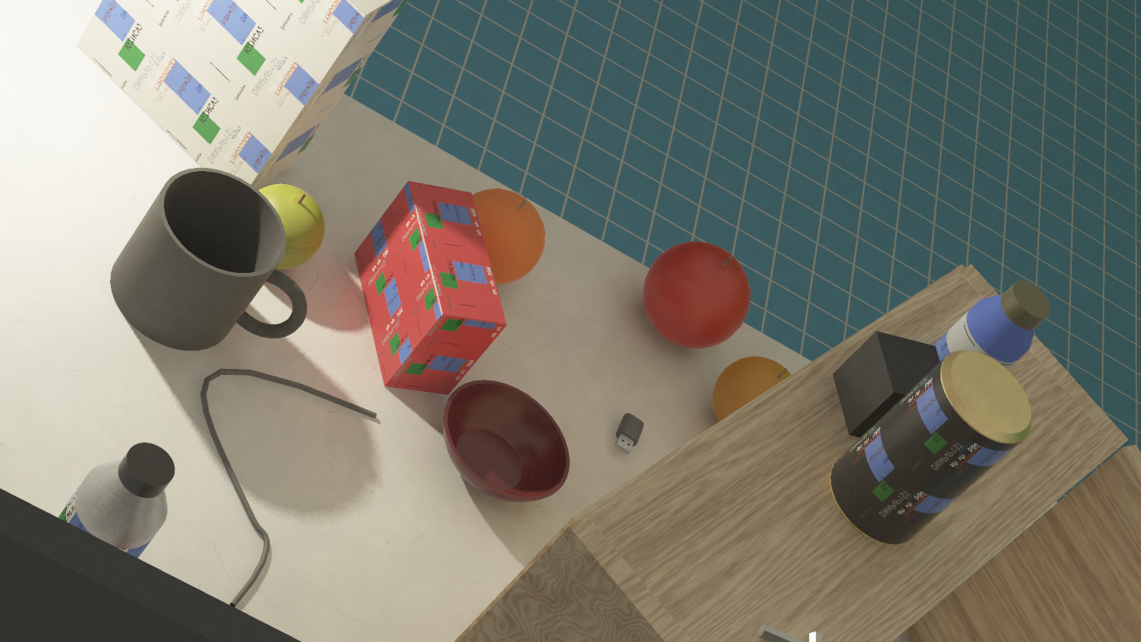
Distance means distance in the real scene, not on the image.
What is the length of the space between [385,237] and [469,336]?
0.108 m

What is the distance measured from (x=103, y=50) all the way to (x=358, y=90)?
44.67 inches

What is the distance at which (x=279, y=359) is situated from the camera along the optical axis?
168.6 centimetres

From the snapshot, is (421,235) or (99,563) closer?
(99,563)

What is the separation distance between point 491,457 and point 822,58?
6.020 ft

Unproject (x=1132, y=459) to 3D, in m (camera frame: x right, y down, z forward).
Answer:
(0.388, 0.095, 1.684)

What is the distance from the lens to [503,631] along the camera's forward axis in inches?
55.79

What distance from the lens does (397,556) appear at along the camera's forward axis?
163.5 cm

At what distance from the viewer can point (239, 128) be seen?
67.93 inches

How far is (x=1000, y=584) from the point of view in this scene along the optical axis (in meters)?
1.779

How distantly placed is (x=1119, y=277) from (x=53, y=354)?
7.343ft

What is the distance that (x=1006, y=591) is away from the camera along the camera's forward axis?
5.826 feet

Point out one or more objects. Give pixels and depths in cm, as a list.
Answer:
- bowl (504, 441): 174.7 cm

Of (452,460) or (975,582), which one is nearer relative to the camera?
(452,460)

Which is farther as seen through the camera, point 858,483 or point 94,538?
point 858,483

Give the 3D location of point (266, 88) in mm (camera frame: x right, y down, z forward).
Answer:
(-212, -162, 1697)

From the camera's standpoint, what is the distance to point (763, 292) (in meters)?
3.059

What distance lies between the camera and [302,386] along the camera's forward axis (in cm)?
167.7
